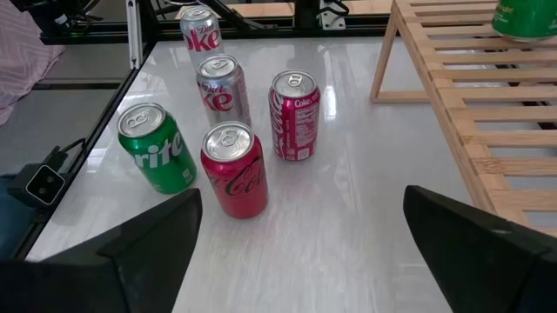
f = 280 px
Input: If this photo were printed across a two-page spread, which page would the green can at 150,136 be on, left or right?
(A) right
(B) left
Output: B
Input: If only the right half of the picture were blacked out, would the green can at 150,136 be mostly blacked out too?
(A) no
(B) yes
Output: A
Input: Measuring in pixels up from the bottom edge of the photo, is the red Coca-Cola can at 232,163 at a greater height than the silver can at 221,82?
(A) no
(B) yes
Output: A
